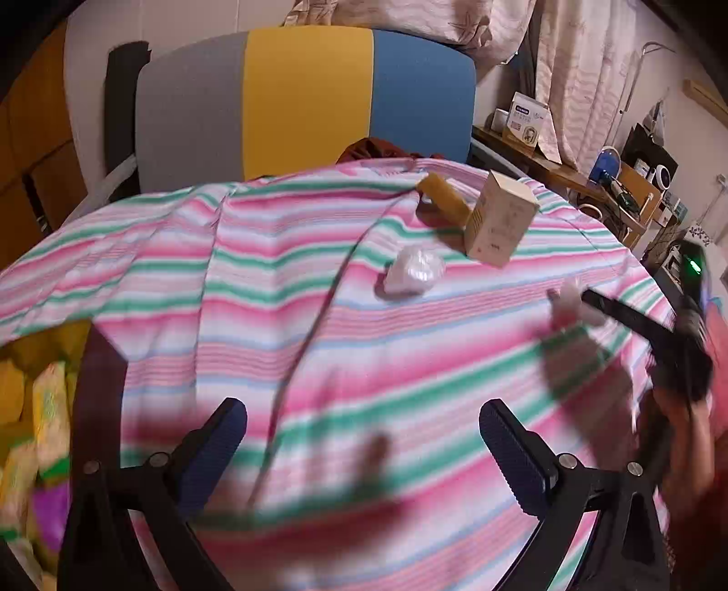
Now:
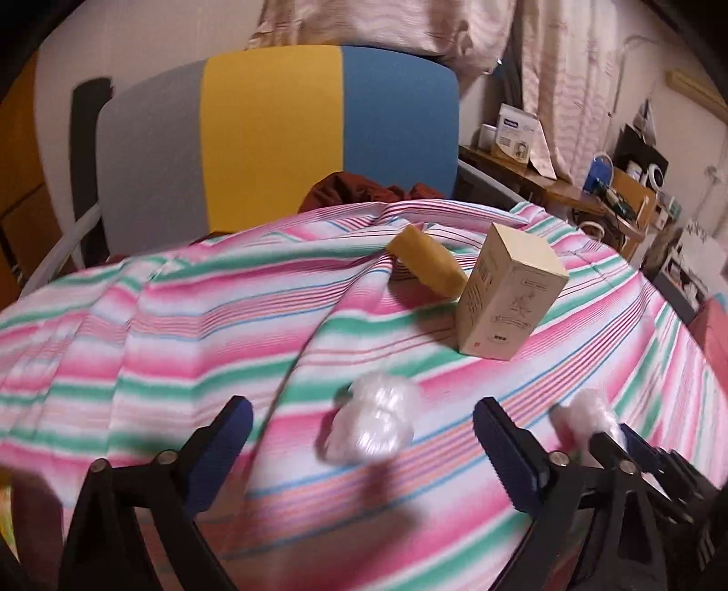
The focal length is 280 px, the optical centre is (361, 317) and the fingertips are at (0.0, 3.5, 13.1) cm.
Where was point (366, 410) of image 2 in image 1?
[412, 257]
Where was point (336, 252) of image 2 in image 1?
[379, 185]
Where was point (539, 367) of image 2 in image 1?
[525, 277]
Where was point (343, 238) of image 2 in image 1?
[382, 178]
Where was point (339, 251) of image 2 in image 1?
[381, 185]
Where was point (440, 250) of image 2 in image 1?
[454, 191]
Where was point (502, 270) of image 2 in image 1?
[494, 196]
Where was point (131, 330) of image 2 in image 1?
[219, 224]
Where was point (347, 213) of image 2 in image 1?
[382, 164]
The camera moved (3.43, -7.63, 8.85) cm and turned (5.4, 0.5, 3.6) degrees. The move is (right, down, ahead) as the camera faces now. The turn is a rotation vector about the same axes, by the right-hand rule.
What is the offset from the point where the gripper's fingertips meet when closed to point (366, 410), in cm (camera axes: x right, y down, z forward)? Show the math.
Same point in image 1: (412, 257)
Lens distortion: small
Without the rotation = (412, 257) rotated by (-5.4, -0.5, -3.6) degrees = (406, 281)
Shift in y = 281 - 410 = -129 px
Pixels from centre = 281 - 317 = -36 px
Depth = (focal length × move down - pixels from centre × move ahead) / shift = (280 × (-7.63) - (-36) × 8.85) / (-129) = (-2136.4 - (-318.6)) / (-129) = -1817.8 / (-129) = 14.1 cm
Right of the camera ≈ 0.2 cm
Down from the camera ≈ 4.9 cm
Offset = (right, down, depth) - fingertips = (0.2, 4.9, 14.1) - (0.0, 3.5, 13.1) = (0.2, 1.4, 1.0) cm
Between the fingers? maybe
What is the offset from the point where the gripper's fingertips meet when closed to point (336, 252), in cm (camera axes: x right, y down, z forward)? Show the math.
Same point in image 1: (379, 185)
Lens distortion: too large to triangulate
Depth by eye ≈ 25.1 cm
Right of the camera ≈ -2.3 cm
Down from the camera ≈ -6.0 cm
Offset = (right, down, depth) - fingertips = (-2.3, -6.0, 25.1) - (0.0, 3.5, 13.1) = (-2.3, -9.5, 12.0) cm
Between the fingers? no
